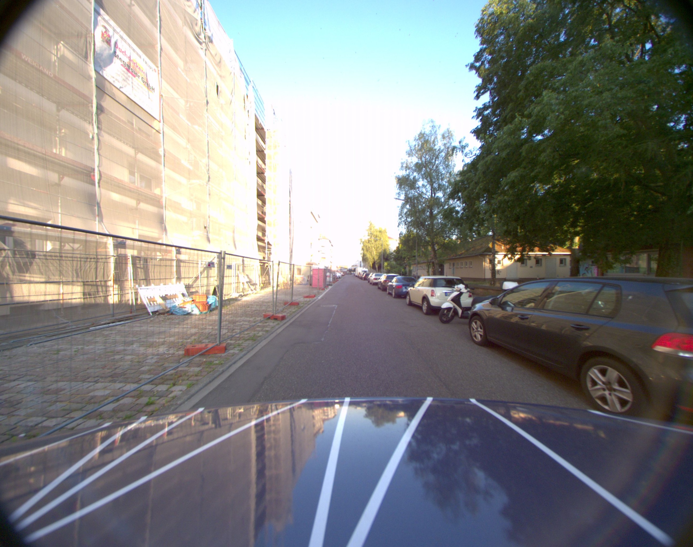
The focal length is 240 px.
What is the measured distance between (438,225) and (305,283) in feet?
55.1

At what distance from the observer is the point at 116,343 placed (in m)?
5.62

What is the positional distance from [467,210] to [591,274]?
100 ft

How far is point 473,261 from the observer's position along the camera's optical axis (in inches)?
1155

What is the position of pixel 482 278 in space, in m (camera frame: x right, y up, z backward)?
(14.99, -0.25, -27.02)

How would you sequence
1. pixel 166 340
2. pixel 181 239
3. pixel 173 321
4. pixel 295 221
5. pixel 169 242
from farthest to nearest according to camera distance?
pixel 295 221 → pixel 181 239 → pixel 169 242 → pixel 173 321 → pixel 166 340

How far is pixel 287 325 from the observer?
802 centimetres

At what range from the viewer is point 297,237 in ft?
113

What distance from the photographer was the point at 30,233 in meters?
5.61

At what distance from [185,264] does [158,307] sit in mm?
2668

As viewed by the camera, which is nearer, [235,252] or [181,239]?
[181,239]

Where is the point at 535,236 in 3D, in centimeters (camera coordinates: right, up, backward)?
(797, 169, -1034)

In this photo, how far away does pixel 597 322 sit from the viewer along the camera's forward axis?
2683 mm

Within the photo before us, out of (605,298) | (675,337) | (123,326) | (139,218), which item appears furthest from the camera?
(139,218)

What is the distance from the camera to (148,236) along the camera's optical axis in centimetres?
1069

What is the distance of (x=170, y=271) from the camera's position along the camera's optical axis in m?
12.0

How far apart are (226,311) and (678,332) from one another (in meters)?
11.3

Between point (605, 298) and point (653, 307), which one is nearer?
point (653, 307)

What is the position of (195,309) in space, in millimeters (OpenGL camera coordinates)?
(-5435, -1191, -8647)

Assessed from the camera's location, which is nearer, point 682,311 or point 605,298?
point 682,311

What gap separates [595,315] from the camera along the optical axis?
2.80 meters

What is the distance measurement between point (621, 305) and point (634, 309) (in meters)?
0.11

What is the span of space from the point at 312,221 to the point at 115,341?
47057 mm
